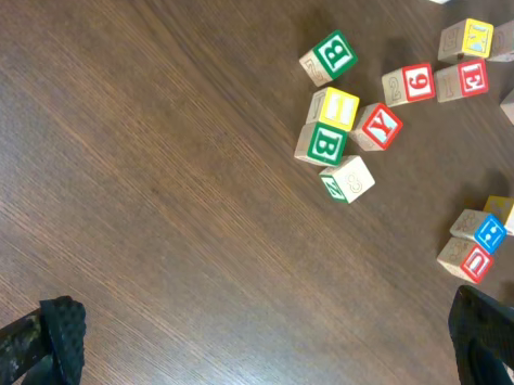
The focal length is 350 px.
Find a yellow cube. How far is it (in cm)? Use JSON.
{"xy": [334, 103], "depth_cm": 28.9}
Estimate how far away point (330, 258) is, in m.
0.333
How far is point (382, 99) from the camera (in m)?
0.333
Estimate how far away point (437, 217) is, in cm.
35.8
